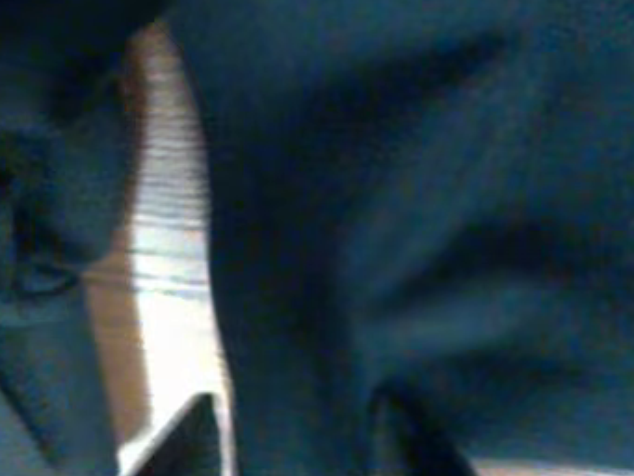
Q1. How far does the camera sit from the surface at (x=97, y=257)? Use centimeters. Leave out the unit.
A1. 14.5

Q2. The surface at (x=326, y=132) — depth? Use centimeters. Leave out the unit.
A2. 12.8

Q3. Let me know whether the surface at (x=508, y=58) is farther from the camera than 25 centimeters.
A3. no

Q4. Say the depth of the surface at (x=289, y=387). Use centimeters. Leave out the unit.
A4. 15.0

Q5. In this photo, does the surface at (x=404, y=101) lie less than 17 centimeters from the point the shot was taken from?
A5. yes

